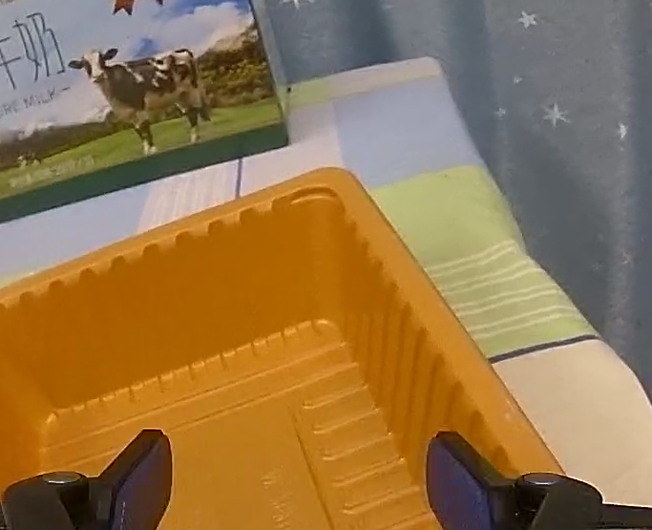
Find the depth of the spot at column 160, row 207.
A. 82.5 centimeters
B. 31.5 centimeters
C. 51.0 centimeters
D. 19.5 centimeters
C
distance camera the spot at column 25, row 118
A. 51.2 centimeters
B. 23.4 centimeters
A
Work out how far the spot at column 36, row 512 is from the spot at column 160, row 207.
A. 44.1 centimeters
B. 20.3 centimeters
A
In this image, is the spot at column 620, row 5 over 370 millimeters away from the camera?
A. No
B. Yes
B
